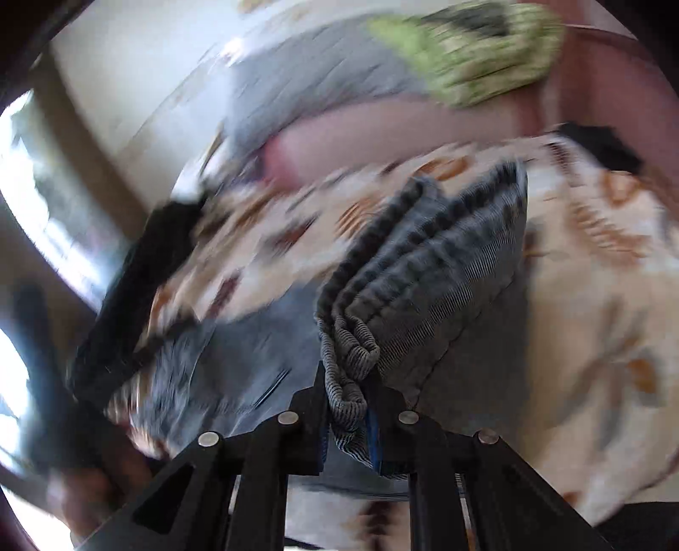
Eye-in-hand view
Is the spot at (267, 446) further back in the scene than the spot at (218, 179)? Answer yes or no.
No.
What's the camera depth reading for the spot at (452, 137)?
50.1 cm.
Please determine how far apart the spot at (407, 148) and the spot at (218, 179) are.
58.0 cm.
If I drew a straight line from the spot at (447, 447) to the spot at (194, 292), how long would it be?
52.4 cm.
